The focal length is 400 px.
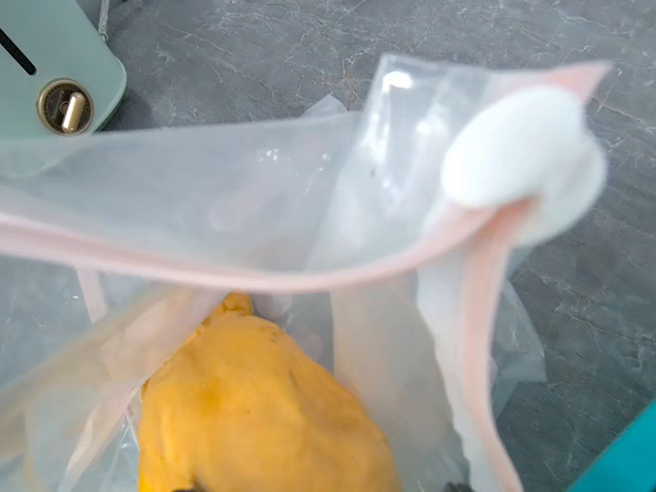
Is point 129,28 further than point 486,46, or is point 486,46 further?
point 129,28

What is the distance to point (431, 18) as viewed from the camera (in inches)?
14.45

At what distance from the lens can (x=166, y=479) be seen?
3.69 inches

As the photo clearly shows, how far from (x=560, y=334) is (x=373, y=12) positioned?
0.30m

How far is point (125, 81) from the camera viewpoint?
344mm

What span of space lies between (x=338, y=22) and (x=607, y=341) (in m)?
0.32

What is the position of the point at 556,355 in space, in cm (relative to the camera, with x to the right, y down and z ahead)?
(13.0, 5.9, 22.6)

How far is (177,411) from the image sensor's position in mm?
97

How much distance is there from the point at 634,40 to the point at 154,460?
0.41 m

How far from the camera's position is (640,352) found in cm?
22.2

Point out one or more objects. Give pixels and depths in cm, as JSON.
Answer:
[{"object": "potato", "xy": [273, 418], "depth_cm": 8.9}]

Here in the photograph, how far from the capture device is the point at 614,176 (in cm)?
27.5

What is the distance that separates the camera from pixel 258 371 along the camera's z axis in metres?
0.10

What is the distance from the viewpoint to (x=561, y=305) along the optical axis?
0.785 ft

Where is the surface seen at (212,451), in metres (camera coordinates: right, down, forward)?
(-0.027, 0.044, 0.087)

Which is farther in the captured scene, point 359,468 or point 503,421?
point 503,421

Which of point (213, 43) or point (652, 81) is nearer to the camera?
point (652, 81)

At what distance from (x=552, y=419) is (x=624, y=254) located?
0.11 metres
